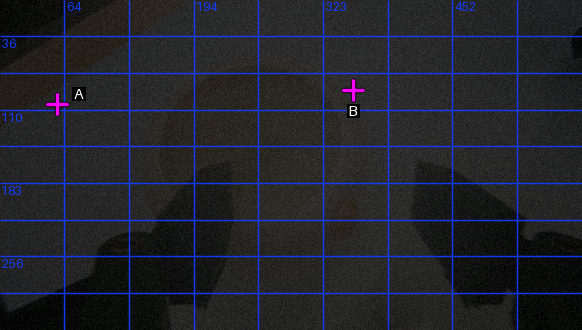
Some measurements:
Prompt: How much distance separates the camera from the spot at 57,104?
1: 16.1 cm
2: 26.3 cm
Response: 2

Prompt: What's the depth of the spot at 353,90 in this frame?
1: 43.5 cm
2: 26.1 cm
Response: 2

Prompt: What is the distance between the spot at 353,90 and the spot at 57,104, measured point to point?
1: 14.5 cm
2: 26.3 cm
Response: 2

